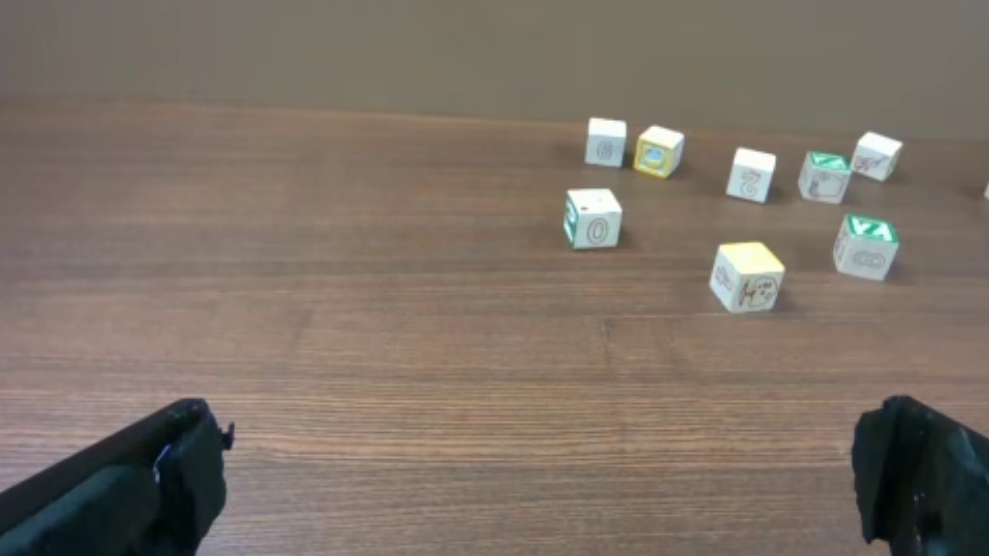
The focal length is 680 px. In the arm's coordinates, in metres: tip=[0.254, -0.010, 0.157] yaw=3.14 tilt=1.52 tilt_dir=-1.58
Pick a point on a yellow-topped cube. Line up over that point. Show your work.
Yellow-topped cube: pixel (749, 272)
Spot straight below the gripper: below the image
Offset right in the image: about 0.131 m
Offset up in the image: about 0.253 m
Image right, in the arm's axes = (cos(yaw), sin(yaw)) = (cos(3.14), sin(3.14)) = (-1.000, 0.002)
Image up, in the arm's axes = (-sin(yaw), cos(yaw)) = (-0.002, -1.000)
Move = offset right * image right + offset up * image up = 0.131 * (-1.000, 0.002) + 0.253 * (-0.002, -1.000) = (-0.132, -0.253) m
Goal = tip + move = (0.254, -0.010) + (-0.132, -0.253) = (0.122, -0.263) m
Length of the move = sqrt((-0.132)^2 + (-0.253)^2) = 0.285 m
Already lined up (within 0.02 m)? 0.285 >= 0.02, so no
